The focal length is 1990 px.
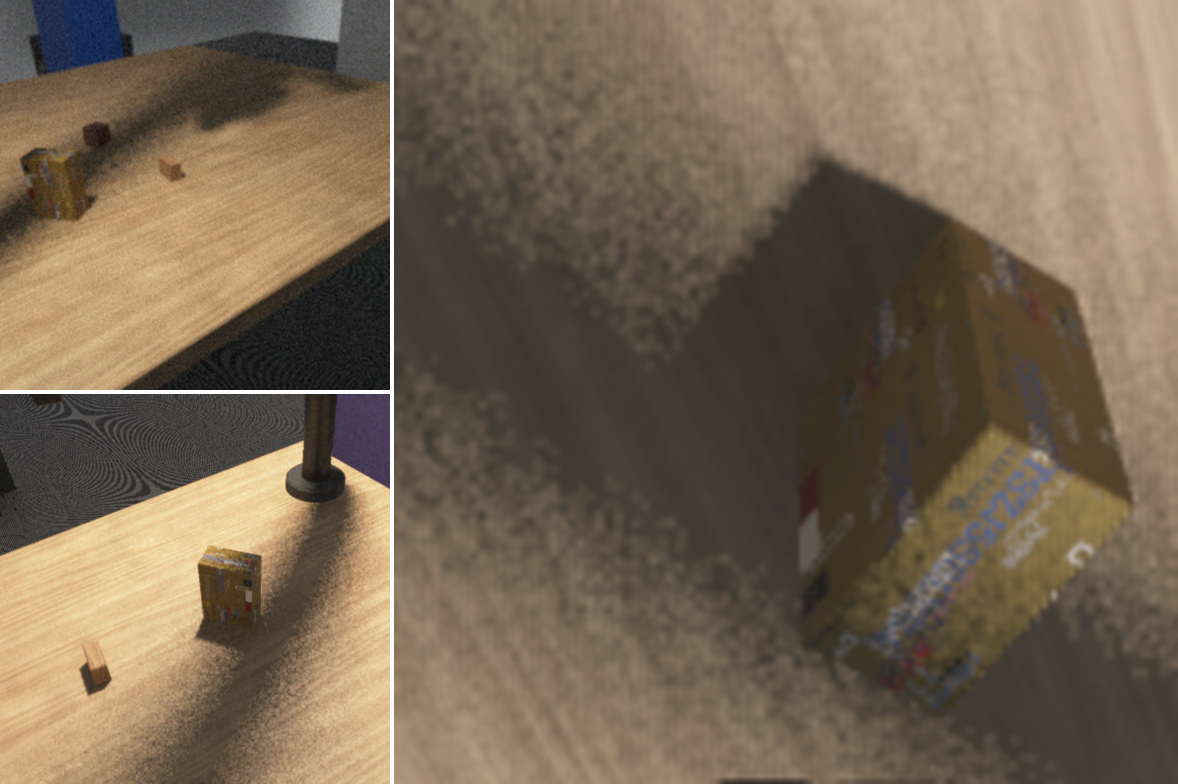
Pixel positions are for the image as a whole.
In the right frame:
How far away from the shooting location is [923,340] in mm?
407

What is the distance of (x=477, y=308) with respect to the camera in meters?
0.439

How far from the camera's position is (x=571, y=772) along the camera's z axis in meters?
0.511

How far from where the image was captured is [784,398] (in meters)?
0.453

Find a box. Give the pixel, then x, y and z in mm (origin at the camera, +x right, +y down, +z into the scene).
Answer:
(955, 470), at (31, 14, 362)
